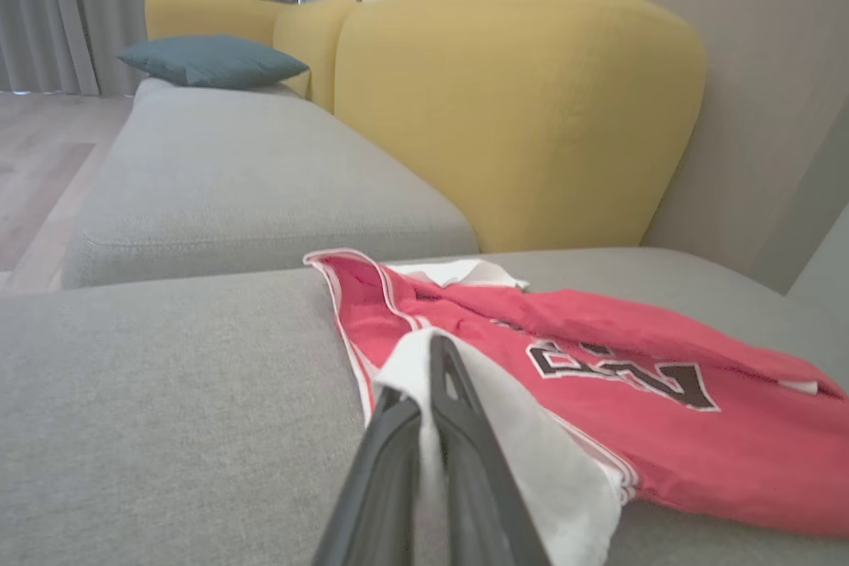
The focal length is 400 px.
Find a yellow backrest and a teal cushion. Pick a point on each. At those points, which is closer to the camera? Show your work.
Yellow backrest: at (526, 96), depth ~ 57.6 cm
Teal cushion: at (204, 62), depth ~ 125.0 cm
Depths: 57.6 < 125.0
Closer to the camera: yellow backrest
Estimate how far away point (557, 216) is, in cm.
61.9
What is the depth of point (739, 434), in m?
0.240
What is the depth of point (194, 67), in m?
1.222
